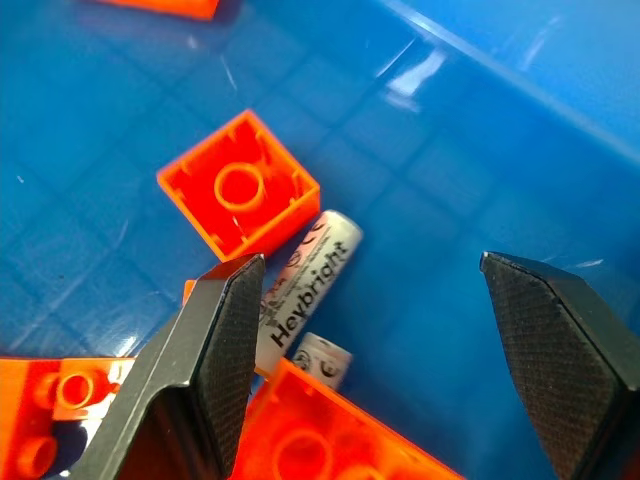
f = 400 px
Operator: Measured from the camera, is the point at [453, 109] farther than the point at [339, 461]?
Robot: yes
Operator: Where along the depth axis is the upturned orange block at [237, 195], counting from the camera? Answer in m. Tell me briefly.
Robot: 0.121 m from the camera.
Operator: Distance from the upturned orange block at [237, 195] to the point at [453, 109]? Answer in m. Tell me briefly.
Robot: It comes to 0.089 m.
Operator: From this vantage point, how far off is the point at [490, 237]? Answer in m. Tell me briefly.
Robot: It's about 0.134 m away.
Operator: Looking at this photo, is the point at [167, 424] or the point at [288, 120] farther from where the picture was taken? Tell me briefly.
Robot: That's the point at [288, 120].
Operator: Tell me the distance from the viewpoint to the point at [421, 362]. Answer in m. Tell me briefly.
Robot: Approximately 0.120 m.
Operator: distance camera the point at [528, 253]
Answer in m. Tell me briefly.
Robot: About 0.132 m from the camera.
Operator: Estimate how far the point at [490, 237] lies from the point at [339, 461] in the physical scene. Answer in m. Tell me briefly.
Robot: I'd say 0.086 m.
